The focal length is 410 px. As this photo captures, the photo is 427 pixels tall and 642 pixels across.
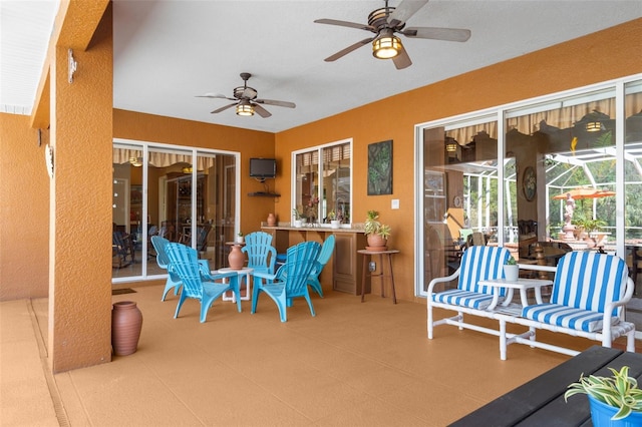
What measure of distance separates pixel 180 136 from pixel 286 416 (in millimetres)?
6003

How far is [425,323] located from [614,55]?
3.20 metres

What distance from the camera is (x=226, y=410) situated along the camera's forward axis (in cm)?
246

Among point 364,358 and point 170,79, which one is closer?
point 364,358

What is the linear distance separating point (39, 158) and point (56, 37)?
12.5 ft

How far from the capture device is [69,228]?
10.2 feet

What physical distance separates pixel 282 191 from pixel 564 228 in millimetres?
5224

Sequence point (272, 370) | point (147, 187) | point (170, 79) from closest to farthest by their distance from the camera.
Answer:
point (272, 370) < point (170, 79) < point (147, 187)

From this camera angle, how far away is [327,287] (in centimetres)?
685

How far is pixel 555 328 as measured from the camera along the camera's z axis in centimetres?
302

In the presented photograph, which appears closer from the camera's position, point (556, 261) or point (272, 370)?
point (272, 370)

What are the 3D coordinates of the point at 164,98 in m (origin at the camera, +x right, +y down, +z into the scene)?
(-2.32, -1.70, 6.03)

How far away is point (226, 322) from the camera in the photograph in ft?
14.6

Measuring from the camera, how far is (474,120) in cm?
512

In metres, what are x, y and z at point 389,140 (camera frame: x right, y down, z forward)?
(1.01, -1.07, 6.01)

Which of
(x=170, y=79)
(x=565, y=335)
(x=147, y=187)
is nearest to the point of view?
(x=565, y=335)

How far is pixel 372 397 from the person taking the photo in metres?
2.65

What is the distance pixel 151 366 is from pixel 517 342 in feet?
9.94

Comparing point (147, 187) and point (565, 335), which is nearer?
point (565, 335)

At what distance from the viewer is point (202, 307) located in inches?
175

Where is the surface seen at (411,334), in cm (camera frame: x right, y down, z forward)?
(91, 121, 407)

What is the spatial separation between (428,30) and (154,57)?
3010 millimetres

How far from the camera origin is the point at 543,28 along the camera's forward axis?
3.85 metres
